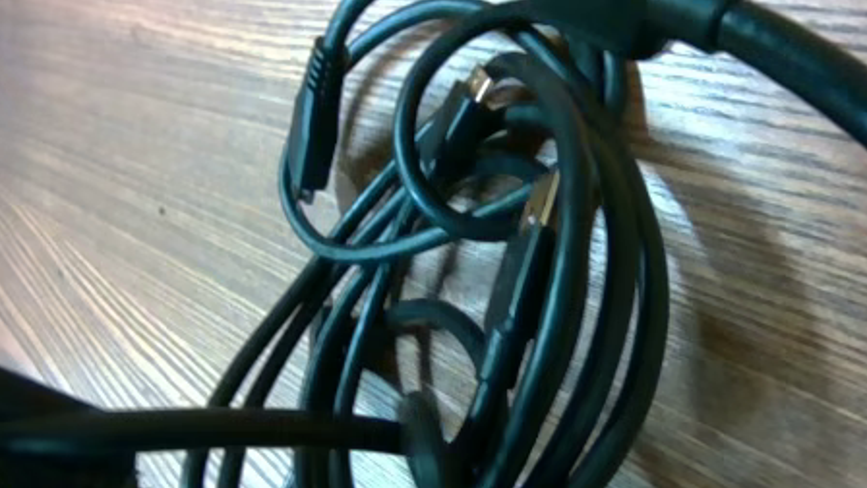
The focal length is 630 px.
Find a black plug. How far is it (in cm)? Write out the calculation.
Location: (318, 97)
Opposite edges: (301, 197), (329, 49)
Apparent span = √((329 − 301)² + (197 − 49)²) = 151 px
True span ≈ 4.3 cm
Depth = focal length × true span / apparent span = 630 × 4.3 / 151 = 17.9 cm
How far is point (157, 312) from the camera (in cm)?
29.1
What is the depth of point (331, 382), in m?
0.18
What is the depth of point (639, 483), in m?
0.14
